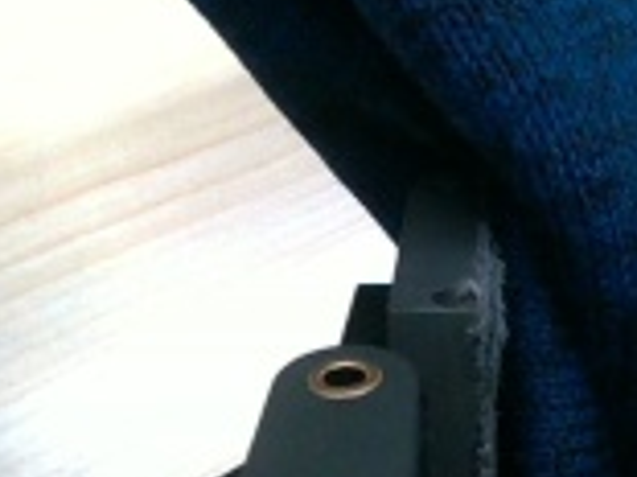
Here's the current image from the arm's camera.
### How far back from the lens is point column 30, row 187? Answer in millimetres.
302mm.

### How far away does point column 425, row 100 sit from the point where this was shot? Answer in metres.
0.096m.

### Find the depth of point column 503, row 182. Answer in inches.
3.4in.

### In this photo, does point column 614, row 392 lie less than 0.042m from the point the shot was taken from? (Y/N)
N.

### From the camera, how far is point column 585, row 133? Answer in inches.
3.2in.

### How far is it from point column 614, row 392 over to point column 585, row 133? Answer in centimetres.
2.8cm.

